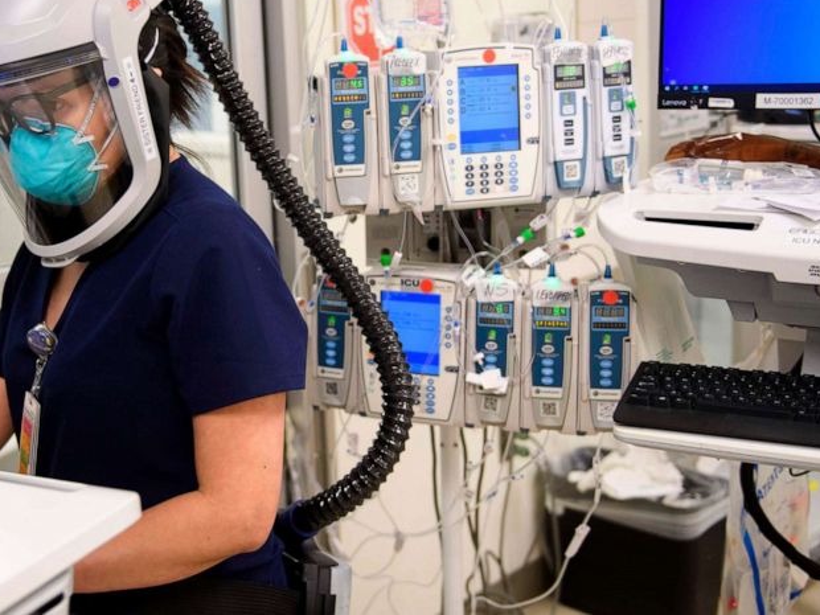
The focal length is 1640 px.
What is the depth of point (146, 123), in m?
1.884
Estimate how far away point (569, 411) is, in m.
2.529
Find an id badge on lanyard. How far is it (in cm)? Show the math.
Pixel: (31, 401)
Edges: (25, 472), (42, 323)
Size in pixels = √((42 − 25)² + (472 − 323)²) = 150 px
Physical size ≈ 17.8 cm
Distance = focal length × physical size ÷ size in pixels = 1640 × 17.8 ÷ 150 = 194.6 cm
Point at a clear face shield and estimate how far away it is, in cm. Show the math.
Pixel: (49, 143)
Edges: (5, 74), (97, 221)
Size in pixels = √((97 − 5)² + (221 − 74)²) = 173 px
Physical size ≈ 19.9 cm
Distance = focal length × physical size ÷ size in pixels = 1640 × 19.9 ÷ 173 = 188.6 cm
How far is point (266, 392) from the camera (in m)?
1.824
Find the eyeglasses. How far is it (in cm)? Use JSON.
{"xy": [33, 110], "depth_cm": 186.8}
